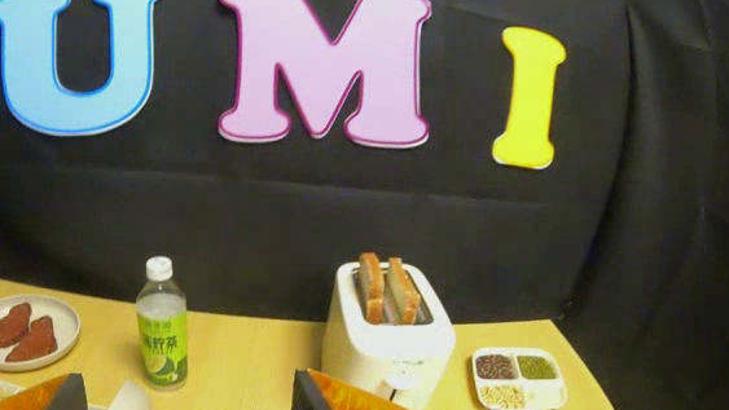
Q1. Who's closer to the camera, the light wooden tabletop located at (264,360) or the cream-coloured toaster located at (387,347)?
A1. The cream-coloured toaster

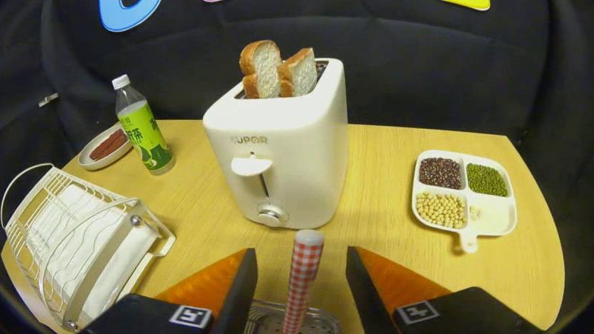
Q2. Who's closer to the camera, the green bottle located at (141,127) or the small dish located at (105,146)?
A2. The green bottle

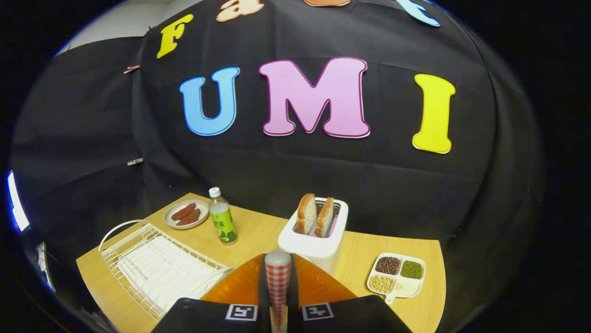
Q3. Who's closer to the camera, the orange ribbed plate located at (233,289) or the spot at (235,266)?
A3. The orange ribbed plate located at (233,289)

